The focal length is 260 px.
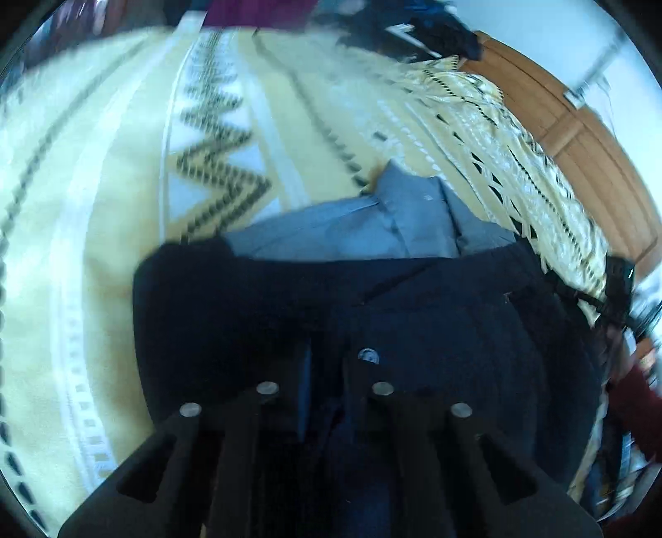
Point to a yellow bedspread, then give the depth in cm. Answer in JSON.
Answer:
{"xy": [123, 215], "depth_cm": 12.2}

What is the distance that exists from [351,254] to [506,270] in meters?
0.218

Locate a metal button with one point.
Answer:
(368, 354)

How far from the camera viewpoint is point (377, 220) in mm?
198

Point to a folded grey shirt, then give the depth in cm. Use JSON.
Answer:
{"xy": [397, 219], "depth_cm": 20.6}

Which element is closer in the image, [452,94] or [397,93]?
[397,93]

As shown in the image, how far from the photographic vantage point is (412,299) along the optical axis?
0.161 metres

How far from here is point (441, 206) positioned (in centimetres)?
27.3

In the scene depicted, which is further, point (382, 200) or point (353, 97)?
point (353, 97)

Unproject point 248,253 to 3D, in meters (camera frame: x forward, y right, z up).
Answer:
(0.144, -0.047, 0.015)

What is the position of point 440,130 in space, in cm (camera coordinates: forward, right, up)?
(45.8, 24.1, 32.2)

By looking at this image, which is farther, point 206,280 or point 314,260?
point 314,260

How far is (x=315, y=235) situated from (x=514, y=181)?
0.677 metres

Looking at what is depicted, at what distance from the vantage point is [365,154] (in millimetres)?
265

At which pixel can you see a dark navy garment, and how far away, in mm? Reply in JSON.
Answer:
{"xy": [332, 297], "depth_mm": 140}

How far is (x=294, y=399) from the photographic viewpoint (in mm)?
73

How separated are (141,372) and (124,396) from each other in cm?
1.9

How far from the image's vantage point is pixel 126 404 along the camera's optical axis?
8.2 centimetres

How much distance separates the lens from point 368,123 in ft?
1.049

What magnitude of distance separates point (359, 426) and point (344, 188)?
0.196 m

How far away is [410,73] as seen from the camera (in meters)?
0.769
